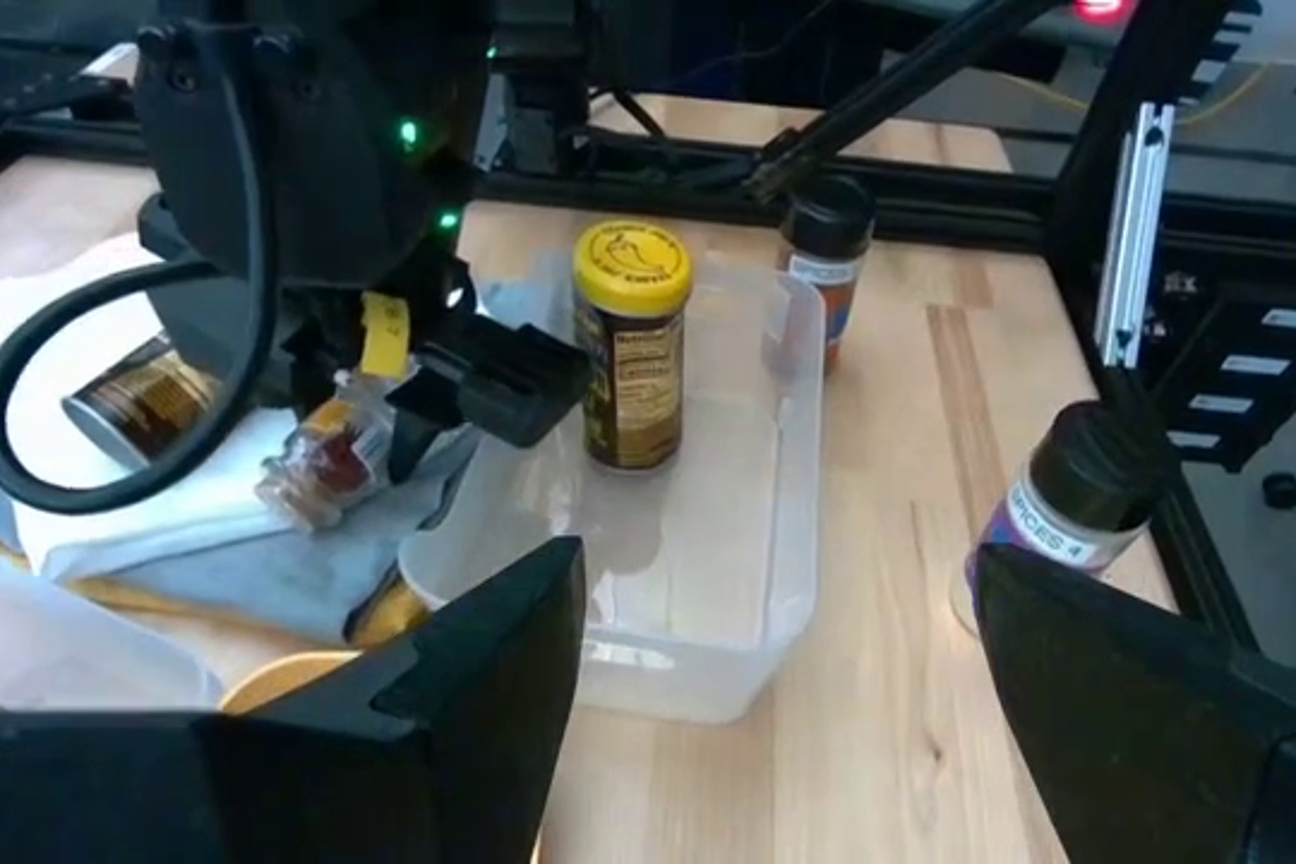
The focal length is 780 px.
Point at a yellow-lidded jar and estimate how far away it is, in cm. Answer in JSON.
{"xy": [632, 349], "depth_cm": 32.3}
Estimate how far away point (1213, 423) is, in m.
0.62
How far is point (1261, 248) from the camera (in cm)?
53.3
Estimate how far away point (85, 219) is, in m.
0.48
